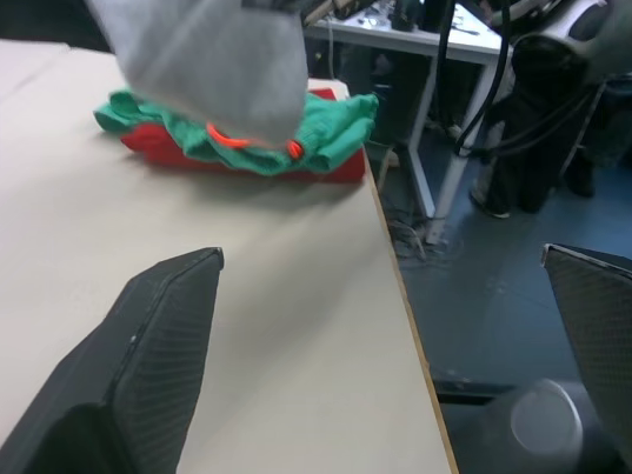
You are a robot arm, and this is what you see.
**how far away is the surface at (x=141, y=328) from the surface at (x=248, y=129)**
Roughly 6.1 inches.

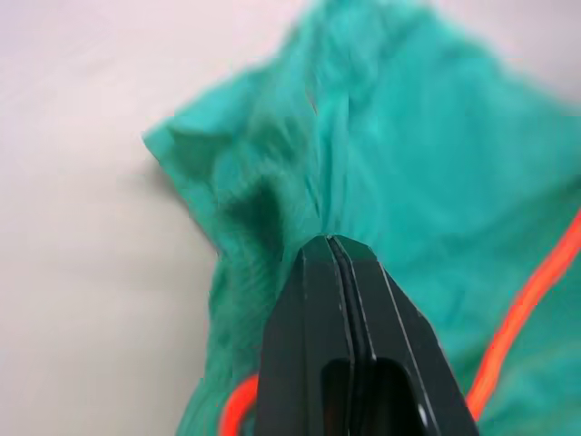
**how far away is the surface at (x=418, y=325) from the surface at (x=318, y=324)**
Roughly 0.7 inches.

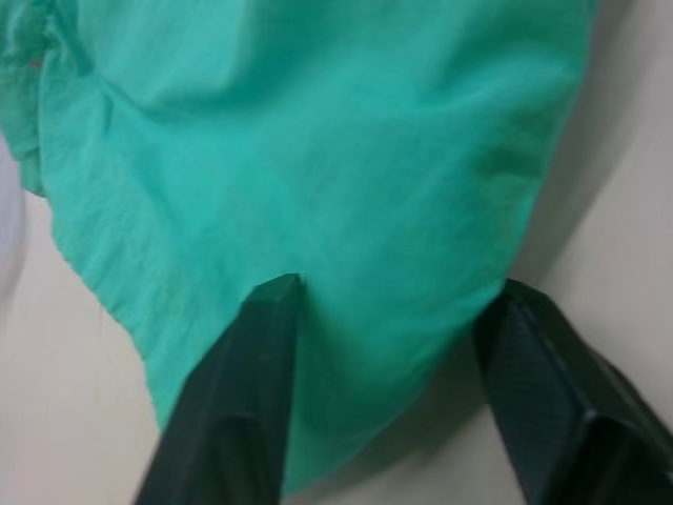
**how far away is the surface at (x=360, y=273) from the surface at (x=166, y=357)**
Roughly 3.5 inches.

